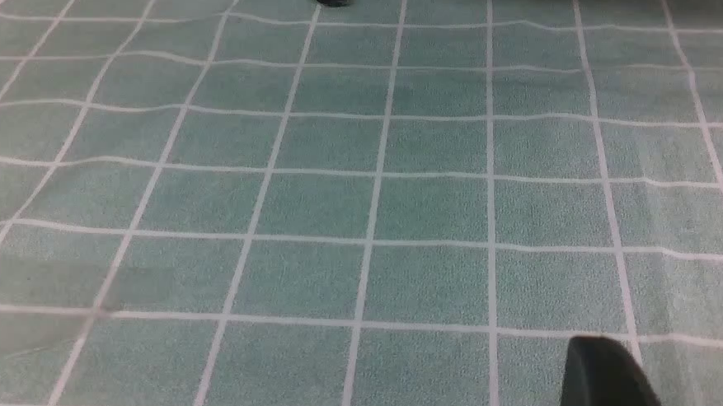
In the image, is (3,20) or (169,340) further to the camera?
(3,20)

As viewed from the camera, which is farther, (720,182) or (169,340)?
(720,182)

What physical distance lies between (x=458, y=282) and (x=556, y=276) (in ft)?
0.118

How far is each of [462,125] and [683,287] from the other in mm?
121

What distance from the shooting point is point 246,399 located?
24.4 cm

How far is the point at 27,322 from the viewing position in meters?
0.272

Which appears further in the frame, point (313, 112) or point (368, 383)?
point (313, 112)

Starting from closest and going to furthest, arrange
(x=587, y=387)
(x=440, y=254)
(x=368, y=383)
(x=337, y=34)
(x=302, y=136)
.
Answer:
1. (x=587, y=387)
2. (x=368, y=383)
3. (x=440, y=254)
4. (x=302, y=136)
5. (x=337, y=34)

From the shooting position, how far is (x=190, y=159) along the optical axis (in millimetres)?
331

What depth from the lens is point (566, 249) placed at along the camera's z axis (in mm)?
281

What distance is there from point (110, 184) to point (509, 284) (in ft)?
0.569

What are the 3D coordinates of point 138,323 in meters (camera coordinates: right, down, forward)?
(-0.080, 0.043, 0.269)

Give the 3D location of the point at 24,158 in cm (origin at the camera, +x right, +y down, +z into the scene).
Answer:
(-15.0, -2.0, 33.8)

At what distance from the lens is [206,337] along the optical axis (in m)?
0.263

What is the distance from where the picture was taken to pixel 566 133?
0.329m

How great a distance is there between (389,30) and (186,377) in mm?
223

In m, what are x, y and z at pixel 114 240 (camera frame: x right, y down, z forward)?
(-0.098, 0.015, 0.299)

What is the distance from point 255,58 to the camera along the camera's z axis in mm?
385

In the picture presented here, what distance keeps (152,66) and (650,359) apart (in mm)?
275

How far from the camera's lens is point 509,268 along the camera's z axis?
0.906 feet

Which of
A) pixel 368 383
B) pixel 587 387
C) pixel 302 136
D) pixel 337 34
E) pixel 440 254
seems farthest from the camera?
pixel 337 34

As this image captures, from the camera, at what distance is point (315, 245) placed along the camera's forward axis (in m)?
0.291

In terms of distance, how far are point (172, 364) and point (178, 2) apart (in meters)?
0.246
